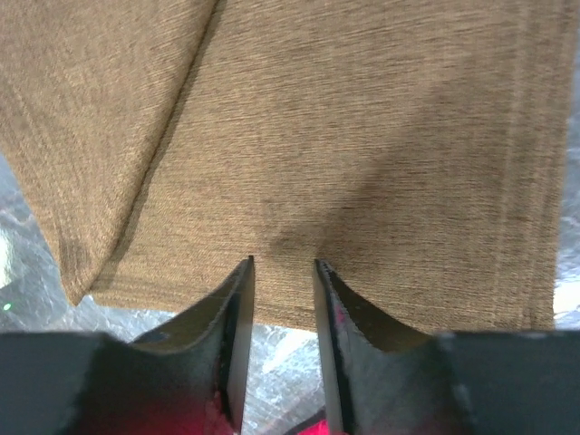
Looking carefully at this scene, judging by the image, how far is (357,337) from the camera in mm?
71

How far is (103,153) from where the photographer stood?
16.7cm

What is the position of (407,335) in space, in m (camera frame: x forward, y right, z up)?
(0.072, 0.024, -0.024)

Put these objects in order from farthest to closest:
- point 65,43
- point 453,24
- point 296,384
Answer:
point 296,384 → point 65,43 → point 453,24

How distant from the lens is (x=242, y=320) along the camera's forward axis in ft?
0.331

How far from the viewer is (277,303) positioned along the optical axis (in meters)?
0.171

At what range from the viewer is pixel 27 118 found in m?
0.176

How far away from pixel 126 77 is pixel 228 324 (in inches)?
4.58

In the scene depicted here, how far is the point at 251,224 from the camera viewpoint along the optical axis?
0.157 meters

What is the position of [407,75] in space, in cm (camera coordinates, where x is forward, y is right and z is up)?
(11.0, 3.7, 4.4)

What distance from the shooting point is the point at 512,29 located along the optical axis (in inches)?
3.73

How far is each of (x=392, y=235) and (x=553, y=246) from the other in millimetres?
51

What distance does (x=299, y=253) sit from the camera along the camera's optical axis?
0.155 meters

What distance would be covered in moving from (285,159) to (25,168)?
0.467 ft

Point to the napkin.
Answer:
(362, 136)

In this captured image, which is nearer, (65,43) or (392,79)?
(392,79)

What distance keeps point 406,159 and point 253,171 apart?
6.1 cm
